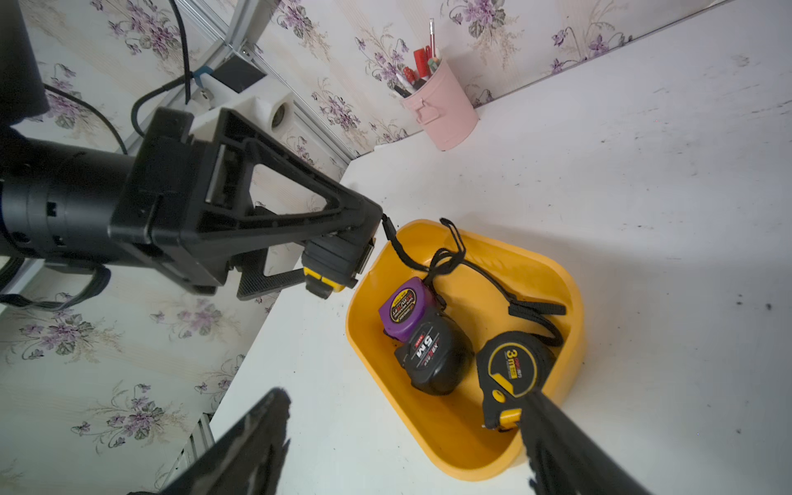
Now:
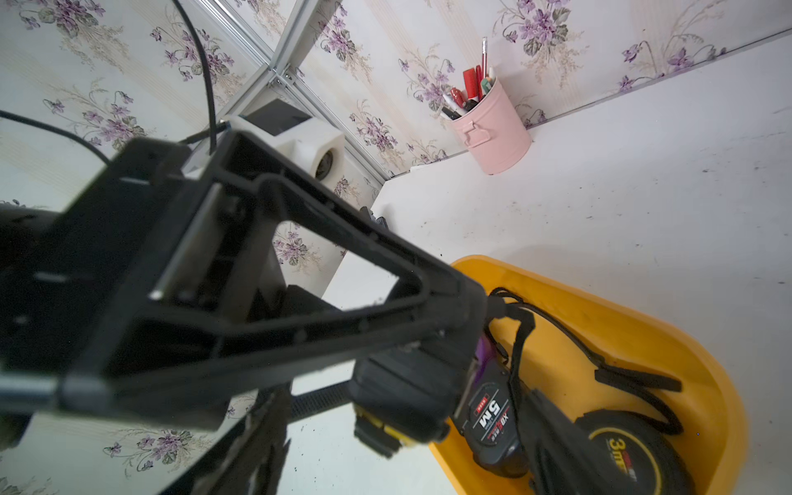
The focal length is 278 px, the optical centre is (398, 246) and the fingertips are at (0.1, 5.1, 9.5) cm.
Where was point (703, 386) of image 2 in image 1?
[572, 304]
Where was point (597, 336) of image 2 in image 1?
[512, 280]
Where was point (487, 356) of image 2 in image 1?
[427, 303]
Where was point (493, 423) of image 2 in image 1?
[426, 352]
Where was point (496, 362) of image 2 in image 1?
[435, 308]
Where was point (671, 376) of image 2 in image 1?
[559, 303]
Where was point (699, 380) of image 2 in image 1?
[569, 300]
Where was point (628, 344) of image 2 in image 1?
[532, 283]
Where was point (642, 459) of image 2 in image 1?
[527, 361]
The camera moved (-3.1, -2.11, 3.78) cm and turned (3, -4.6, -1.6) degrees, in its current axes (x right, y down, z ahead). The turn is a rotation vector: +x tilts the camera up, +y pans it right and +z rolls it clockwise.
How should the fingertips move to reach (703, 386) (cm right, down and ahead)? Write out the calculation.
Same point in image 1: (572, 304)
Lens distortion: small
Without the rotation = (572, 304) rotated by (-3, 4.6, 1.6) degrees = (605, 329)
Parallax in x = 605 - 703 = -98 px
Pixels from centre = 605 - 398 = 207 px
Depth = (focal length · move right - pixels from centre · move ahead) / parallax = (278 · (-3.1) - 207 · 3.78) / (-98) = (-861.8 - 782.46) / (-98) = -1644.26 / (-98) = 16.8 cm
Right of the camera ≈ 18.5 cm
Down from the camera ≈ 7.9 cm
Offset = (right, down, depth) - fingertips = (18.5, 7.9, 16.8) - (0.1, 5.1, 9.5) = (18.4, 2.8, 7.3) cm
Between the fingers? no
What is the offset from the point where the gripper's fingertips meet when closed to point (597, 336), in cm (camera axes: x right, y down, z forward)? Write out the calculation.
Same point in image 1: (512, 280)
Lens distortion: small
Without the rotation = (512, 280) rotated by (-3, 4.6, 1.6) degrees = (539, 300)
Parallax in x = 539 - 597 = -58 px
Pixels from centre = 539 - 398 = 141 px
Depth = (focal length · move right - pixels from centre · move ahead) / parallax = (278 · (-3.1) - 141 · 3.78) / (-58) = (-861.8 - 532.98) / (-58) = -1394.78 / (-58) = 24.0 cm
Right of the camera ≈ 17.2 cm
Down from the camera ≈ 7.3 cm
Offset = (right, down, depth) - fingertips = (17.2, 7.3, 24.0) - (0.1, 5.1, 9.5) = (17.1, 2.2, 14.5) cm
Between the fingers? no
